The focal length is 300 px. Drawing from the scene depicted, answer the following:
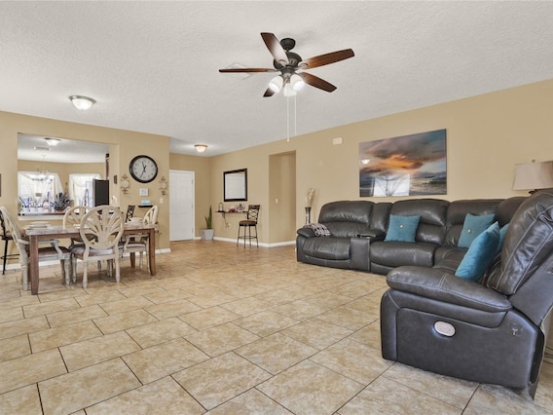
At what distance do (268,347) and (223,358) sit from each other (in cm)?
32

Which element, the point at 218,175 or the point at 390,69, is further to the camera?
the point at 218,175

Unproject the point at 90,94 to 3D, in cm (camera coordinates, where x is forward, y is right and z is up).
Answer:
(430, -264, 159)

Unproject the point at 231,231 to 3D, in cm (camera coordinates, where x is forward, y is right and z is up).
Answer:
(883, -132, -70)

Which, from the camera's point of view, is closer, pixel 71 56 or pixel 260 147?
pixel 71 56

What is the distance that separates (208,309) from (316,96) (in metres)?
3.27

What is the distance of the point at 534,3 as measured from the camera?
232 centimetres

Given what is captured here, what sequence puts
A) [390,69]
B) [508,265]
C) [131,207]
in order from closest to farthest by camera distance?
[508,265], [390,69], [131,207]

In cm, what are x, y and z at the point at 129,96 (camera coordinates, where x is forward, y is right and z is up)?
(438, -212, 160)

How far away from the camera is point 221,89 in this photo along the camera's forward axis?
4073mm

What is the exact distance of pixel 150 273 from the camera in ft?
14.4

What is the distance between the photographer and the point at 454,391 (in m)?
1.55

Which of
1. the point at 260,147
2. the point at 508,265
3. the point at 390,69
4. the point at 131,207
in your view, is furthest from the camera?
the point at 260,147

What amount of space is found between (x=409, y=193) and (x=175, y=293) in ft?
12.9

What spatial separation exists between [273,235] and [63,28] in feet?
19.2

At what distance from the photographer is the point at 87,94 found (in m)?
4.26

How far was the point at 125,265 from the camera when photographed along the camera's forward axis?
206 inches

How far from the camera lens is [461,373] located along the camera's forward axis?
159 centimetres

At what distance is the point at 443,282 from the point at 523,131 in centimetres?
359

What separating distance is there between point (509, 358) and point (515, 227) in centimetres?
65

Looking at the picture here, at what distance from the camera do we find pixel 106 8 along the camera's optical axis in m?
2.40

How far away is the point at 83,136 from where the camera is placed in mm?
5788

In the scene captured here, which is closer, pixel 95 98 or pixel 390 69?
pixel 390 69
